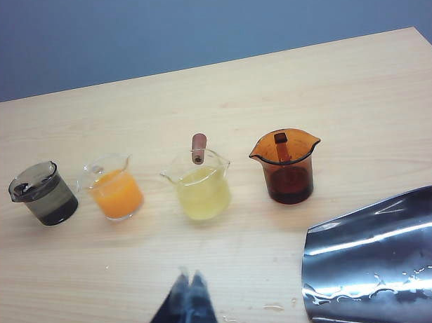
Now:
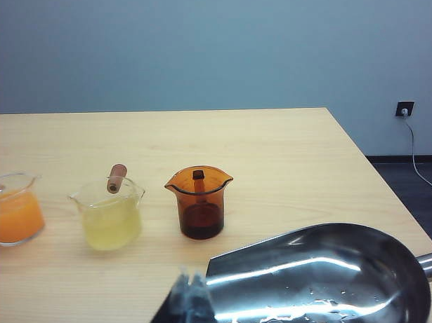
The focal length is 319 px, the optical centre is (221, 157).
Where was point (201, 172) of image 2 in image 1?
[283, 135]
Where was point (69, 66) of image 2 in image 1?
[124, 22]
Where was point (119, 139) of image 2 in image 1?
[189, 100]
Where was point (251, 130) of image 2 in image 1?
[326, 71]
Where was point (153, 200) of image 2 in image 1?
[236, 165]
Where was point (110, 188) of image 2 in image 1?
[195, 160]
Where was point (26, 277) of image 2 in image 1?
[139, 250]
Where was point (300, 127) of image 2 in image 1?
[386, 57]
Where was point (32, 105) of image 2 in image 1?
[99, 67]
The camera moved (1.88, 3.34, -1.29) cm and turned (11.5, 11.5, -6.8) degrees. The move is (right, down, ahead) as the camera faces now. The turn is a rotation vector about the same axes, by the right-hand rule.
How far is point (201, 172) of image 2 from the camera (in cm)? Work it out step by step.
Same point in image 1: (283, 135)
Lens distortion: small
Without the rotation = (283, 135) rotated by (-11.5, -11.5, 6.8) degrees = (217, 203)
Disparity in y = 203 - 172 = 31 px
Pixels from centre = 203 - 157 = 46 px
Depth = (focal length * move down - pixels from centre * move ahead) / disparity = (319 * 3.34 - 46 * (-1.29)) / 31 = (1065.46 - (-59.34)) / 31 = 1124.8 / 31 = 36.3 cm
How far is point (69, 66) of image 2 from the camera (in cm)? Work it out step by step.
Same point in image 1: (124, 22)
Lens distortion: small
Without the rotation = (124, 22) rotated by (-11.5, -11.5, 6.8) degrees = (72, 71)
Disparity in y = 71 - 66 = 5 px, too small to triangulate
Estimated depth ~ 174.9 cm
